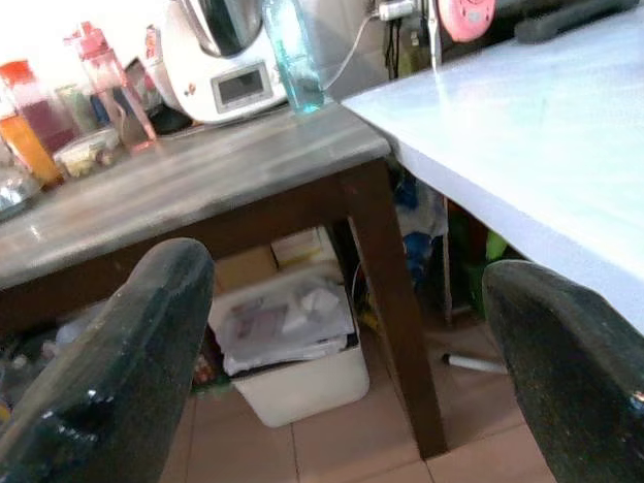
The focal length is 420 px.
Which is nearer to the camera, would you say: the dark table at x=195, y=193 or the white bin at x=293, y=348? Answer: dark table
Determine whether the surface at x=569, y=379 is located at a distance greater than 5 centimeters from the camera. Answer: yes
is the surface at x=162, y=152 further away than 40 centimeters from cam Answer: yes
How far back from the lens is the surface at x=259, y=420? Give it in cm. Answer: 108.7
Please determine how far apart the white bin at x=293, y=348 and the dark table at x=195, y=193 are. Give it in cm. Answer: 49.0
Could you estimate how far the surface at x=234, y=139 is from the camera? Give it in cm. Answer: 74.7
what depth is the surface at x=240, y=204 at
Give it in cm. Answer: 50.6
